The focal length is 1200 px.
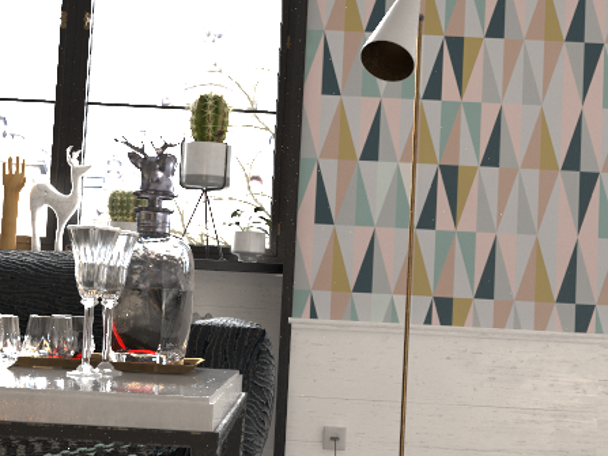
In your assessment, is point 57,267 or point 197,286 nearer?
point 57,267

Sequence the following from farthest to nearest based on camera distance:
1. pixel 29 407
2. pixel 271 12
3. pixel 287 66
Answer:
pixel 271 12 > pixel 287 66 > pixel 29 407

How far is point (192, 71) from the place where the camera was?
1409 inches

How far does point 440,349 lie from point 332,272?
19.1 inches

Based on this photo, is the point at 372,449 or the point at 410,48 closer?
the point at 410,48

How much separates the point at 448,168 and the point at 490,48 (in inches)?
19.0

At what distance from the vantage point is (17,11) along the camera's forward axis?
3591cm

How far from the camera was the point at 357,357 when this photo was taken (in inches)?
175

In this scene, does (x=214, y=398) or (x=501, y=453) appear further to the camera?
(x=501, y=453)

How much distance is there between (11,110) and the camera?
117ft

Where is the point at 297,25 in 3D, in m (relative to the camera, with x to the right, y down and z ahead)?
(-0.03, -0.76, 4.50)

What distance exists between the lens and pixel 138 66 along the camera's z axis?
35805 millimetres

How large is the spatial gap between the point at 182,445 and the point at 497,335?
3069mm

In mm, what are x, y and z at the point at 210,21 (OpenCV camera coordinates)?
(-2811, -6189, 35893)

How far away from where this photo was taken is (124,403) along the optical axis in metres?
1.51

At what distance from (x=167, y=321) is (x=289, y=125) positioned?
274 cm

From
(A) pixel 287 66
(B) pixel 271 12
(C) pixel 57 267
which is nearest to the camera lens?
(C) pixel 57 267

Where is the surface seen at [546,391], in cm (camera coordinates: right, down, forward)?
(89, 60, 443)

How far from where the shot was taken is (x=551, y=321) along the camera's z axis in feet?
14.6

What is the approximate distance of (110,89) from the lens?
3577 cm

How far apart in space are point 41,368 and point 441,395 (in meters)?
2.68

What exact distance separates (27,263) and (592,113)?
224 centimetres

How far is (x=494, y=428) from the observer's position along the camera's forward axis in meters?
4.43
